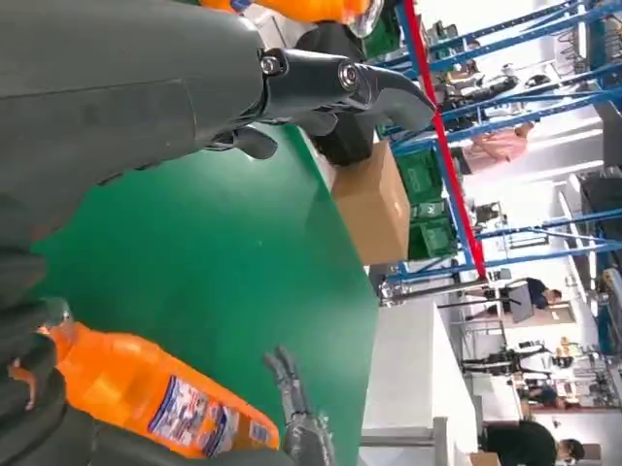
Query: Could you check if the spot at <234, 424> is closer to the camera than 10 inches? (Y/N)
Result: N
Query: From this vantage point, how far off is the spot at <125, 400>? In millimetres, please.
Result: Roughly 319 millimetres.
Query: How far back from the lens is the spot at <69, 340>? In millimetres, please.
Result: The spot at <69, 340> sits about 307 millimetres away.
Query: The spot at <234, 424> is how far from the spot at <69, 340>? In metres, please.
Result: Straight line: 0.189 metres.
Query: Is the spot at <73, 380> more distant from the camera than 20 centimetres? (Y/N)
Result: Y
